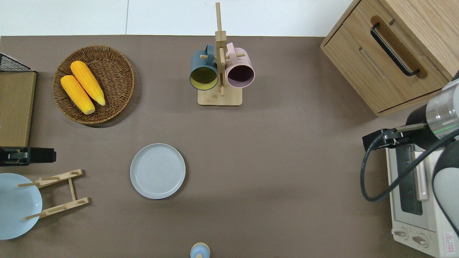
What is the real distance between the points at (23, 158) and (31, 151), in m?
0.01
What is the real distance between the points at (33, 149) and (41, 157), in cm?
2.1
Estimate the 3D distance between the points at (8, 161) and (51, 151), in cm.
6.4
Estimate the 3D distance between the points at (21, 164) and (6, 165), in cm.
1.9
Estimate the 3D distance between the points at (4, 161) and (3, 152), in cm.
1.6
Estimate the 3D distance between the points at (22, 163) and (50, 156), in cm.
4.2
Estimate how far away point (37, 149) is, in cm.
43.8
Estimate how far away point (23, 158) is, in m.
0.41
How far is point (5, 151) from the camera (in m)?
0.41
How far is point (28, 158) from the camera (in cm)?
41.8
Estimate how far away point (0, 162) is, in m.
0.40
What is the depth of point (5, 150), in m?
0.41
